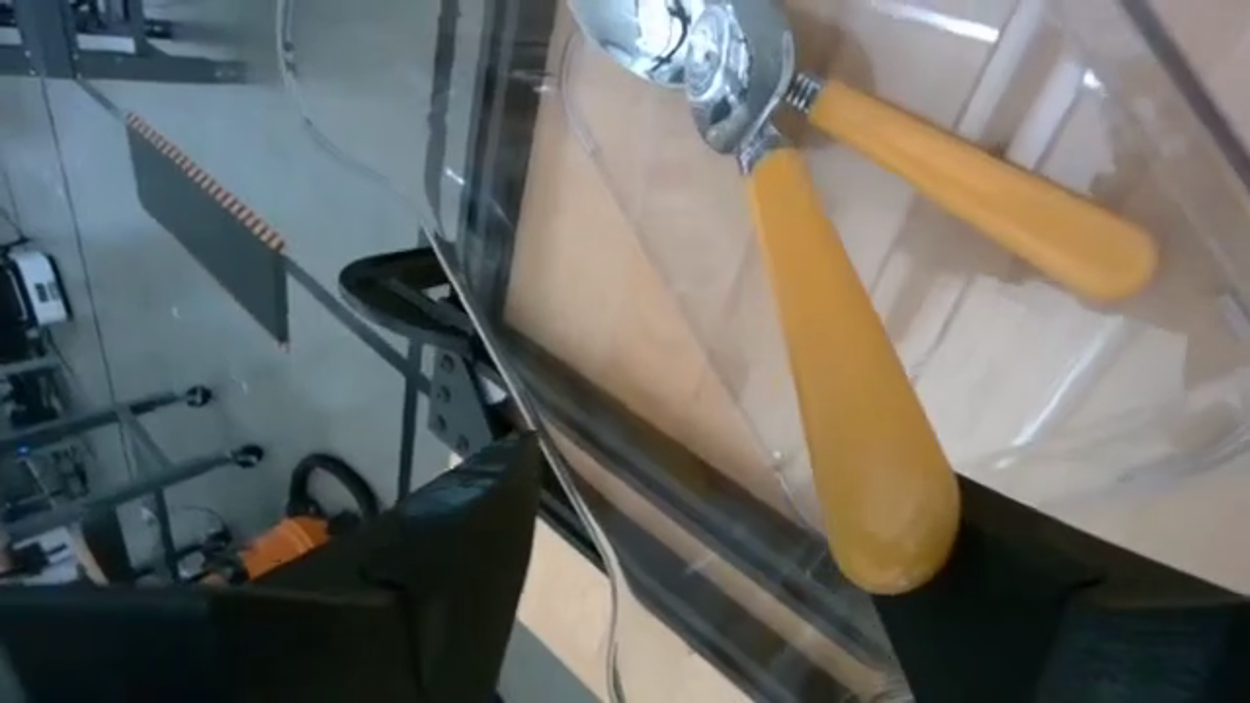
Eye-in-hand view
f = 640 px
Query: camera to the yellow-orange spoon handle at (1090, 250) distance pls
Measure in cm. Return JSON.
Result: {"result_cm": 15.7}
